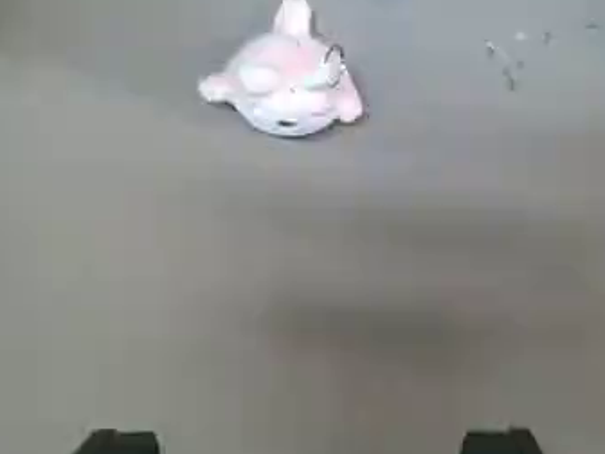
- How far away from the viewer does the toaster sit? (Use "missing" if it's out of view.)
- missing
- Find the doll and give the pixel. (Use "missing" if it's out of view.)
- (285, 85)
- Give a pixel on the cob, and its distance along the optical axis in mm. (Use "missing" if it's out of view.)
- missing
